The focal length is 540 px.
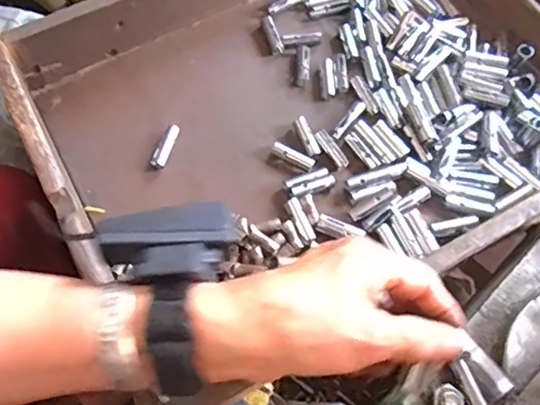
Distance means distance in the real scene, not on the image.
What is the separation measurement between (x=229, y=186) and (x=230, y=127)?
60 mm

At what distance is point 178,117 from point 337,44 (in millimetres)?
170

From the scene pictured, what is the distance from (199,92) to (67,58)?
0.394ft

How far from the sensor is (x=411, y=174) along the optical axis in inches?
17.95

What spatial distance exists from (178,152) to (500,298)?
0.890 ft

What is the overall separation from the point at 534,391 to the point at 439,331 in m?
0.116

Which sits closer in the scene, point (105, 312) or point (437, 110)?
point (105, 312)

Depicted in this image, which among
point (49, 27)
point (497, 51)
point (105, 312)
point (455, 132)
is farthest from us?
point (497, 51)

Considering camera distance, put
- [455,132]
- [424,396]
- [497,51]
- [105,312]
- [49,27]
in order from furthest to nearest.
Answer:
[497,51]
[455,132]
[49,27]
[424,396]
[105,312]

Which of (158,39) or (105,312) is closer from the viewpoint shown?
(105,312)

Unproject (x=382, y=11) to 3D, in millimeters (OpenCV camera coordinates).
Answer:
(109, -188, 526)

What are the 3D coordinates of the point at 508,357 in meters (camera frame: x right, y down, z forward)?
(0.156, 0.101, 0.373)

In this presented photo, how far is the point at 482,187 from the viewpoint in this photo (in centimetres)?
45.3

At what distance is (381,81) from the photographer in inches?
19.36

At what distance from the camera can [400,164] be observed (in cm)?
45.8

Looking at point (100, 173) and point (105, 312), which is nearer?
point (105, 312)

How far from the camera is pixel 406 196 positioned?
17.58 inches

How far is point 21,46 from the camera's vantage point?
41.2cm

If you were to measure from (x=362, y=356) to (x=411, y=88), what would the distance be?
0.297m

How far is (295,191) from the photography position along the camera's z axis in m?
0.444

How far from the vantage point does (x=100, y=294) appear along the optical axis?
257mm

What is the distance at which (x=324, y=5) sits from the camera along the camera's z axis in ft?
1.716

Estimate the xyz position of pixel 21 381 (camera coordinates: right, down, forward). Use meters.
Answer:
(-0.120, 0.086, 0.253)
